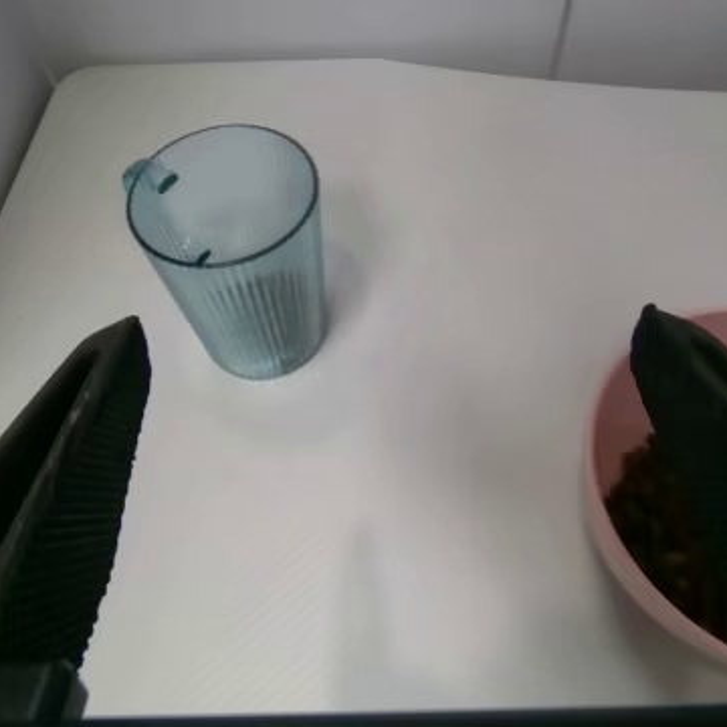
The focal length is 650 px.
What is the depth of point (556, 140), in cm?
43.1
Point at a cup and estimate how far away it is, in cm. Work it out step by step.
Location: (223, 190)
Edges: (217, 128), (232, 372)
Size in pixels = √((232 - 217)² + (372 - 128)²) = 244 px
Real size ≈ 12.2 cm
Distance from the camera = focal length · real size / size in pixels = 650 · 12.2 / 244 = 32.5 cm
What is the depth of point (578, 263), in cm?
37.9
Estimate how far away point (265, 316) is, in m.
0.304
